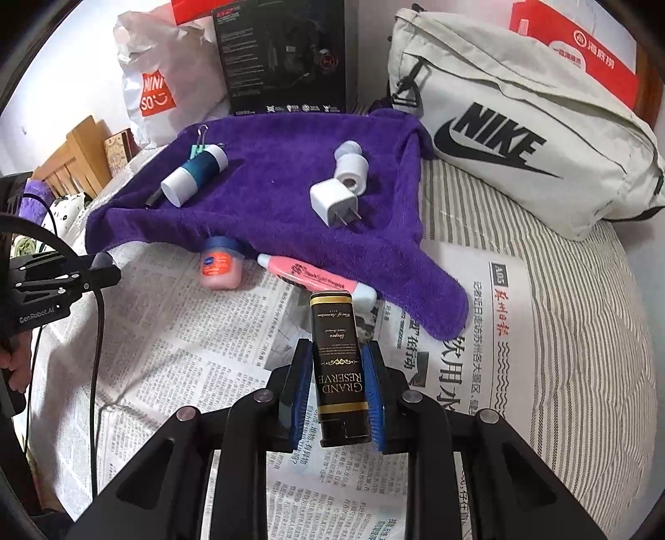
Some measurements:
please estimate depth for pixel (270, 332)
6.2 in
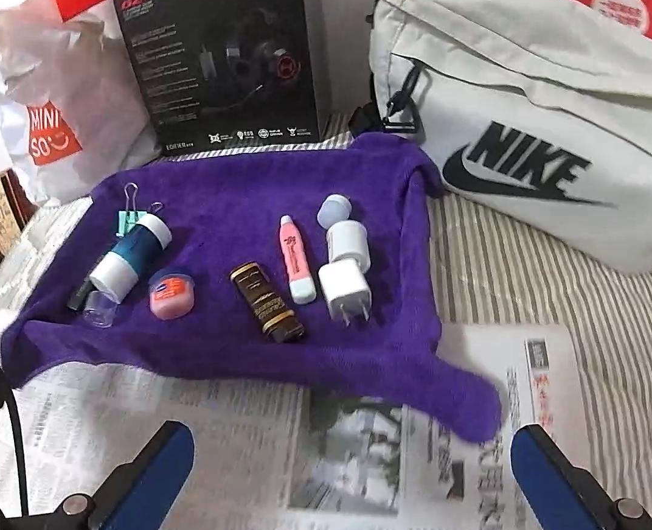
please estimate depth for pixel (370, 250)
11.3 in
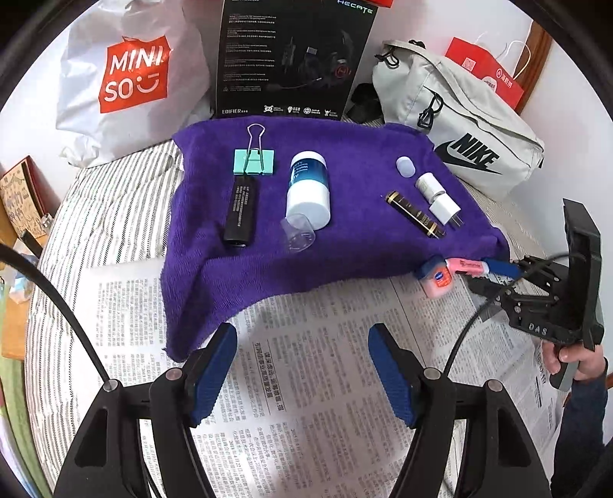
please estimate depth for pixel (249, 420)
4.8 in
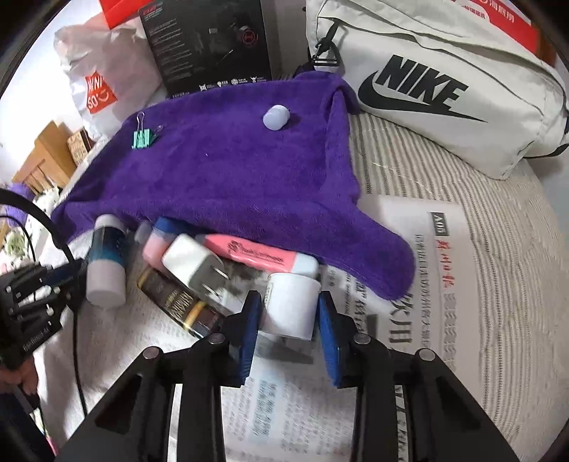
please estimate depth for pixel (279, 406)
3.8 in
